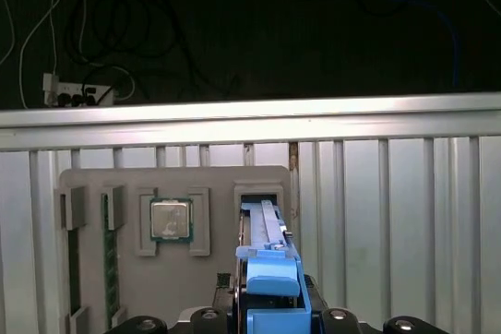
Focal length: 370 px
Hey, how wide's the processor chip? 3.3 cm
What's the distance to the processor chip from the camera position? 31.1 cm
